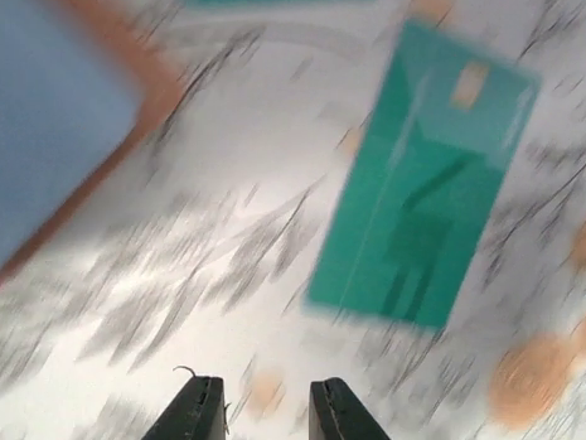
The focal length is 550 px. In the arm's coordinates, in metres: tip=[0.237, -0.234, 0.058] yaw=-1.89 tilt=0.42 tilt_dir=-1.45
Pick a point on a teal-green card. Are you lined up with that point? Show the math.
Teal-green card: pixel (451, 112)
Where the gripper would land: (193, 293)
Gap right in the image ≈ 0.079 m
Gap up in the image ≈ 0.043 m
Image right, in the arm's axes = (cos(yaw), sin(yaw)) = (cos(-1.89), sin(-1.89)) = (-0.314, -0.949)
Image up, in the arm's axes = (-sin(yaw), cos(yaw)) = (0.949, -0.314)
Move = gap right × image right + gap up × image up = 0.079 × (-0.314, -0.949) + 0.043 × (0.949, -0.314) = (0.016, -0.088) m
Target = tip + move = (0.237, -0.234) + (0.016, -0.088) = (0.253, -0.322) m
Length of the move = √(0.016² + (-0.088)²) = 0.089 m
Lined up (within 0.02 m)? 0.089 ≥ 0.02, so no
